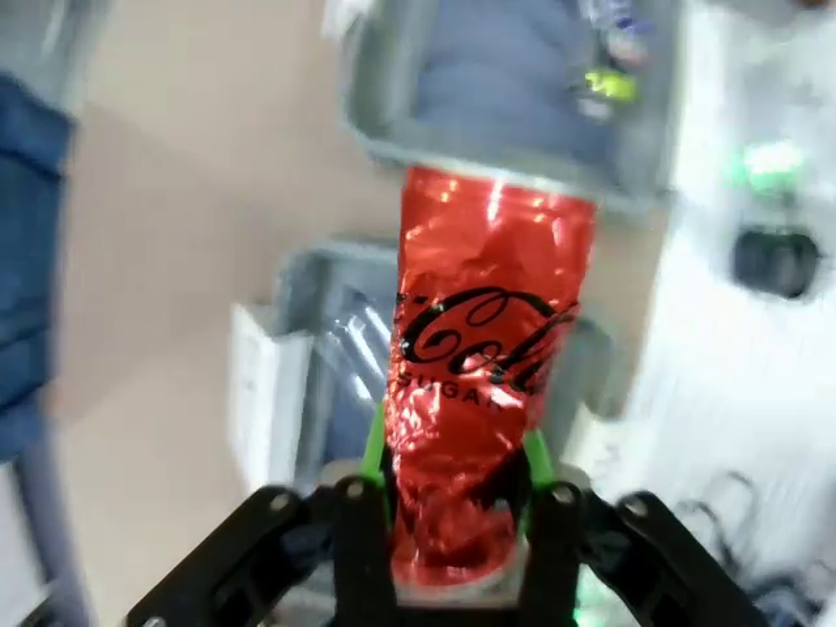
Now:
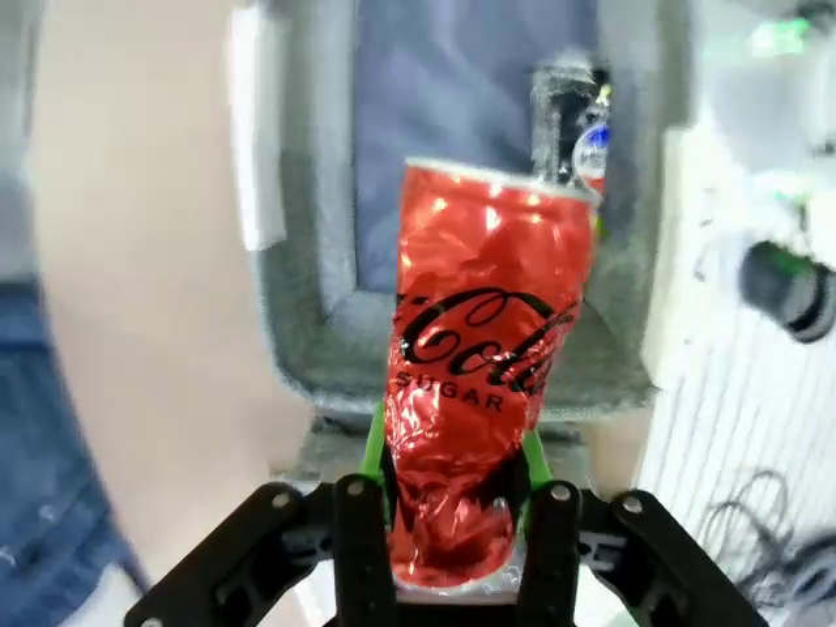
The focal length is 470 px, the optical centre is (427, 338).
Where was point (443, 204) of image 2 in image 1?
moved
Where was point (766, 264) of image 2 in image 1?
[753, 246]
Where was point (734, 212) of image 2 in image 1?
[729, 197]
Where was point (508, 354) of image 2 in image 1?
moved
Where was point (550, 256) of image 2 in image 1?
moved
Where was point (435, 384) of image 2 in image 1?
moved
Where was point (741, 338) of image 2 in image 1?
[725, 332]
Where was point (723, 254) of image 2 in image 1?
[716, 238]
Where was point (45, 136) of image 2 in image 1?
out of view
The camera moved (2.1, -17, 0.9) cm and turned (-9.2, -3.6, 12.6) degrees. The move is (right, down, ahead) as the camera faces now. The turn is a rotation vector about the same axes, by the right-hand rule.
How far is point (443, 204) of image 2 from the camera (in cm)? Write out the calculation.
In image 1: it moved, so can't triangulate
Depth: about 10.3 cm
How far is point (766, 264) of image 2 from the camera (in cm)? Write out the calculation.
In image 1: (753, 246)
Lens distortion: too large to triangulate
Depth: about 35.4 cm
